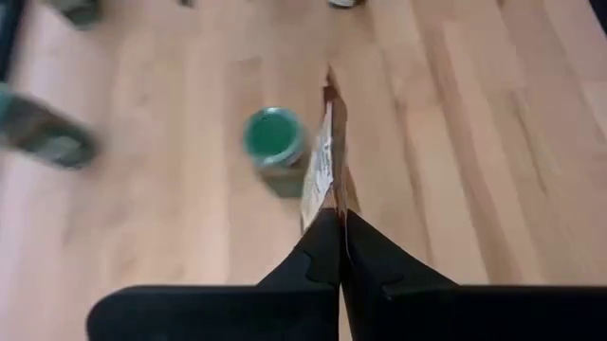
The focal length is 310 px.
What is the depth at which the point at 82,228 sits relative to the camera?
32.8 cm

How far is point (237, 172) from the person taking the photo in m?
0.326

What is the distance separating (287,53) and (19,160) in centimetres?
34.7

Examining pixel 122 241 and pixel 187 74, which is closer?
pixel 122 241

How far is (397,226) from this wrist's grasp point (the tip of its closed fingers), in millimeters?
197

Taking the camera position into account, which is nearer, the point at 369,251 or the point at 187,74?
the point at 369,251

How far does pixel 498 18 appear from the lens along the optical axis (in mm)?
347

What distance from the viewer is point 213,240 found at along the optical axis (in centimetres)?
30.7

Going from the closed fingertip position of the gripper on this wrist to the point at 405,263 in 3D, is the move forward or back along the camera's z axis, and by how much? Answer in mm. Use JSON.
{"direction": "back", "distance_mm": 43}

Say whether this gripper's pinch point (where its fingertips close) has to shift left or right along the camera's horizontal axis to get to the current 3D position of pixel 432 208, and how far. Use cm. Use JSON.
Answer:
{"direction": "right", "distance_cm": 11.0}

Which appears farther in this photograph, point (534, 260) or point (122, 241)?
point (122, 241)

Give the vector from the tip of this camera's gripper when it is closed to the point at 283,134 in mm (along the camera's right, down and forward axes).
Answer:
(-26, -46, 106)

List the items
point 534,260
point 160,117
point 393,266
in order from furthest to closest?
point 160,117
point 534,260
point 393,266

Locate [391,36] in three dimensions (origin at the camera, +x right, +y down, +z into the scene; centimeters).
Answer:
(10.0, -16.1, 35.7)

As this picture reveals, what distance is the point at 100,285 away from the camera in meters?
0.306

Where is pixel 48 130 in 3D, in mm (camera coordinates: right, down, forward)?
(-251, -43, 296)

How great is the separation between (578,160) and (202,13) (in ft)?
1.500

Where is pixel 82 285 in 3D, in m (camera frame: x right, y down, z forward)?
(-0.226, 0.113, 0.308)

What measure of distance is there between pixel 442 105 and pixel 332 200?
0.266 m

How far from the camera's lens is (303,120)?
33.7cm

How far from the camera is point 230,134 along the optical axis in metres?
0.342

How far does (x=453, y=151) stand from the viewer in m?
0.305

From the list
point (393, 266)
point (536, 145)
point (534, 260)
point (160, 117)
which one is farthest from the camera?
point (160, 117)

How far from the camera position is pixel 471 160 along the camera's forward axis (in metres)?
0.300

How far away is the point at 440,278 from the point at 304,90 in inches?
12.24

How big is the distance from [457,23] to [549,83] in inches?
4.63

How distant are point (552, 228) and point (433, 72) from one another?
190 millimetres
